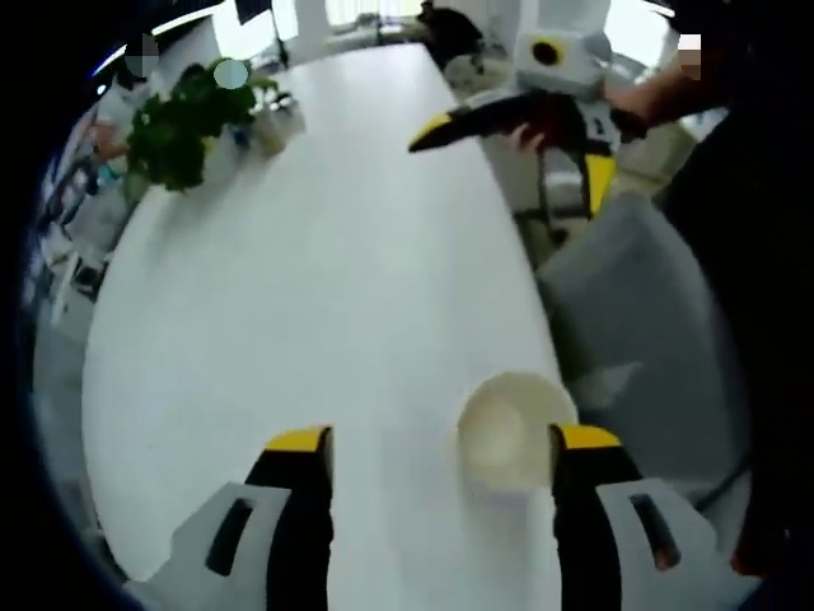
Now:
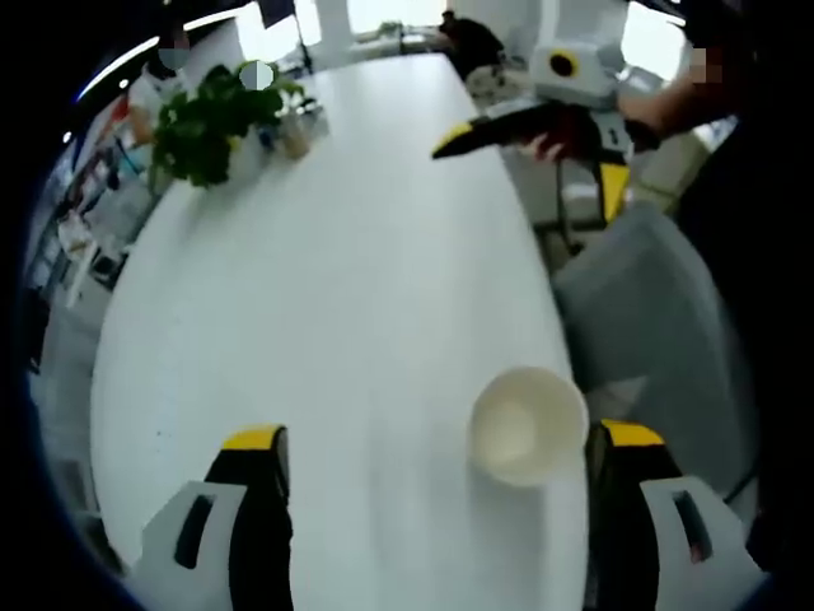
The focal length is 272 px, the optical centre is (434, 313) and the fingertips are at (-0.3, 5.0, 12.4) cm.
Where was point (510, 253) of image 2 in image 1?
[493, 248]
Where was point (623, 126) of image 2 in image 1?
[609, 116]
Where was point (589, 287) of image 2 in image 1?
[574, 277]
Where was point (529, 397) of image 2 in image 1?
[517, 404]
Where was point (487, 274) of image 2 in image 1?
[470, 270]
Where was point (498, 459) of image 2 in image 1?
[487, 465]
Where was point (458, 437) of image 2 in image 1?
[447, 440]
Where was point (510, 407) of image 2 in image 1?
[498, 415]
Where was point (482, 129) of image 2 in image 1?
[462, 120]
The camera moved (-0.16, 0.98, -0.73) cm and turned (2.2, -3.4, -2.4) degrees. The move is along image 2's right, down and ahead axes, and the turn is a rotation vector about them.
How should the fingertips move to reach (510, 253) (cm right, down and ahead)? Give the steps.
Match in image 1: (493, 248)
Lens distortion: small
With the camera's turn undone = (493, 248) rotated by (-2.2, 3.4, 2.4) degrees = (512, 261)
Shift in y = 261 − 253 = 8 px, too small to triangulate
Estimated depth ≈ 32.8 cm
Right of the camera ≈ 9.6 cm
Down from the camera ≈ -7.5 cm
From the fingertips = (right, down, depth) − fingertips = (9.6, -7.5, 32.8) − (-0.3, 5.0, 12.4) = (9.9, -12.5, 20.4) cm
Between the fingers? no
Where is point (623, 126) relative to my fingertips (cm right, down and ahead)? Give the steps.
Match in image 1: (609, 116)
Lens distortion: too large to triangulate
Estimated depth ≈ 14.3 cm
Right of the camera ≈ 15.7 cm
Down from the camera ≈ -15.5 cm
From the fingertips = (right, down, depth) − fingertips = (15.7, -15.5, 14.3) − (-0.3, 5.0, 12.4) = (16.0, -20.5, 1.9) cm
Between the fingers? no
